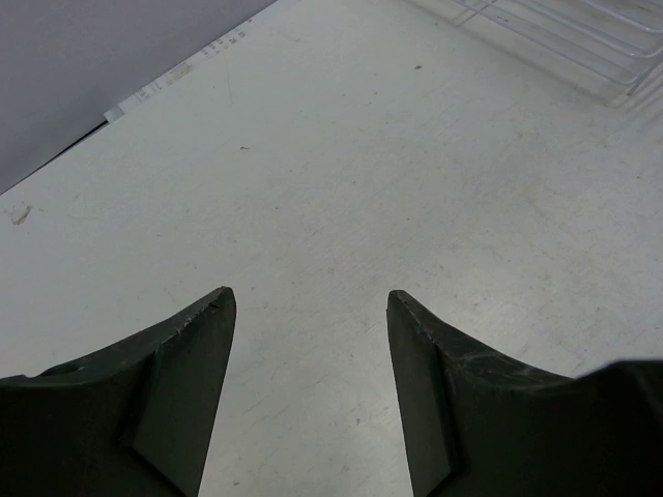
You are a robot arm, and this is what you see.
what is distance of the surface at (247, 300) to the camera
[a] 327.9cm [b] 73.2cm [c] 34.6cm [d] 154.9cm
[c]
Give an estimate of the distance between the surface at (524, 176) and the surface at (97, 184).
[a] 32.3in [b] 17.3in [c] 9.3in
[b]
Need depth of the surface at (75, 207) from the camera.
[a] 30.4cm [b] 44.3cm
[b]
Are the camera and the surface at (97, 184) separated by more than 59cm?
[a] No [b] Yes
[a]
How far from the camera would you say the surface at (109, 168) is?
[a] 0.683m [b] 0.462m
[b]
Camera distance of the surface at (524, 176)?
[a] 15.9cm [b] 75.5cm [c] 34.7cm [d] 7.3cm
[c]
